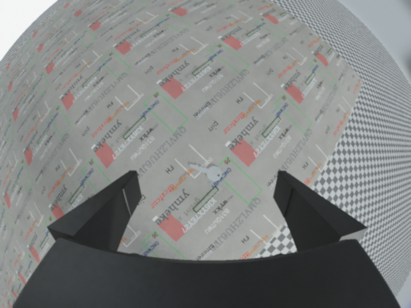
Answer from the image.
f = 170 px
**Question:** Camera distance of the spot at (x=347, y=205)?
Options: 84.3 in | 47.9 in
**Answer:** 47.9 in

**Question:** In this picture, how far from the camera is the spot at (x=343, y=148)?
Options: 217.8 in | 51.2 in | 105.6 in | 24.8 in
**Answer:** 51.2 in

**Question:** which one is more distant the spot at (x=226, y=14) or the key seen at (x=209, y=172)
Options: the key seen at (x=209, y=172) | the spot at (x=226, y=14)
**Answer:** the spot at (x=226, y=14)

